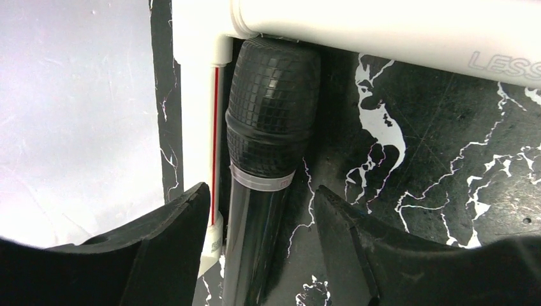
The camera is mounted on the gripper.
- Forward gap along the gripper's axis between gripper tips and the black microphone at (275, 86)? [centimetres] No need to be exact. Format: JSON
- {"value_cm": 2}
